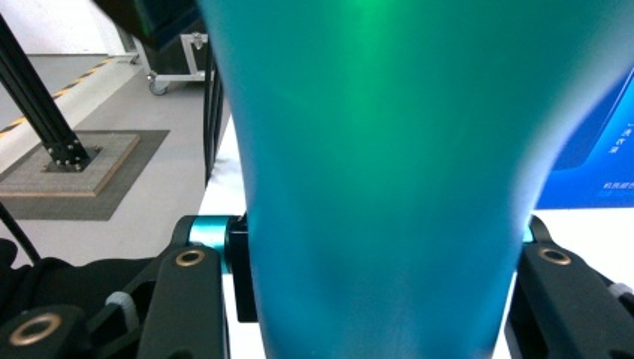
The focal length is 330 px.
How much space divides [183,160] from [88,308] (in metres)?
1.203

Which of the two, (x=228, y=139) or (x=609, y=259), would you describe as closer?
(x=609, y=259)

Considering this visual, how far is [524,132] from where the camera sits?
4.6cm

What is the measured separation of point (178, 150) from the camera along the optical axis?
1.483m

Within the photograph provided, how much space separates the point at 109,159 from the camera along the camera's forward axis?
4.574ft

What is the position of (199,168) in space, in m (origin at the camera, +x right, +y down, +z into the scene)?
(-0.497, -0.044, 1.379)

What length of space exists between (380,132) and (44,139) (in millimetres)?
1630

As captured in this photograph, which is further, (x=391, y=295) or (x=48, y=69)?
(x=48, y=69)

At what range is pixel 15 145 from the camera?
59.21 inches

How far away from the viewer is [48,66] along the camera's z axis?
2.318 m

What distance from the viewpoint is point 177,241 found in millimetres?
84

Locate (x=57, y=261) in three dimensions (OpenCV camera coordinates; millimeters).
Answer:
(-281, 89, 350)

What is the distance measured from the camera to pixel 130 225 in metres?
1.141

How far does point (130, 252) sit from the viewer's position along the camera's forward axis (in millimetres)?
1057

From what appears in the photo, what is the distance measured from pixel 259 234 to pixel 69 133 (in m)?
1.595

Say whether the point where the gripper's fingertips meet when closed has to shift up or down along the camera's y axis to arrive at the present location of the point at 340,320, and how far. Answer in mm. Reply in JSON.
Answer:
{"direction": "down", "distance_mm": 21}

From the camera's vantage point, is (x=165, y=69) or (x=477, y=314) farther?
(x=165, y=69)

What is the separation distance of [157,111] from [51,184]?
654 millimetres

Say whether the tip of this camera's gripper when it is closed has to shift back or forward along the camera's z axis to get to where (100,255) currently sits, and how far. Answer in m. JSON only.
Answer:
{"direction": "forward", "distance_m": 0.938}

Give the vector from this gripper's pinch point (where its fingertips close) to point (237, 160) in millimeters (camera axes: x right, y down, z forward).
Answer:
(-91, -25, 222)

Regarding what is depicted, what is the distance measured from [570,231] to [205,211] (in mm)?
298

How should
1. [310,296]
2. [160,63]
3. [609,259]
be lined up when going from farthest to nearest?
1. [160,63]
2. [609,259]
3. [310,296]

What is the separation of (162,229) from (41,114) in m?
0.646

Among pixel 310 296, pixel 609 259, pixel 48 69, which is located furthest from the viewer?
pixel 48 69

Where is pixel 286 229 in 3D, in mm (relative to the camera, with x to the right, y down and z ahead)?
(-5, 9, 58)

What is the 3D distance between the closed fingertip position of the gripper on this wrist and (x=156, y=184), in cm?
135.6

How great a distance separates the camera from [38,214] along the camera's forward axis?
1.193 m
